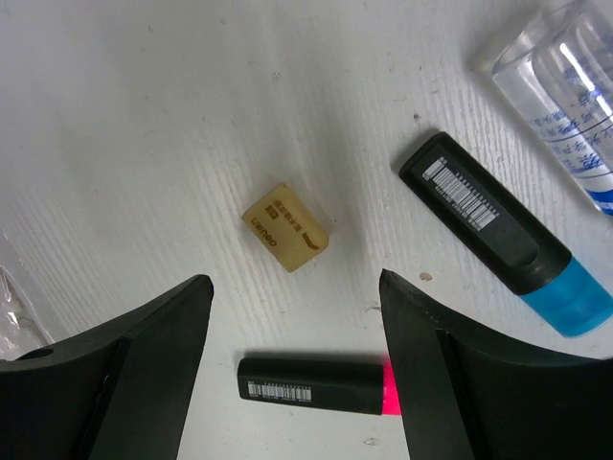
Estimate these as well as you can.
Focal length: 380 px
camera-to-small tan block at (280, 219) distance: 15cm
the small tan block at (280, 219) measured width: 3cm
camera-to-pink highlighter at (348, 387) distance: 18cm
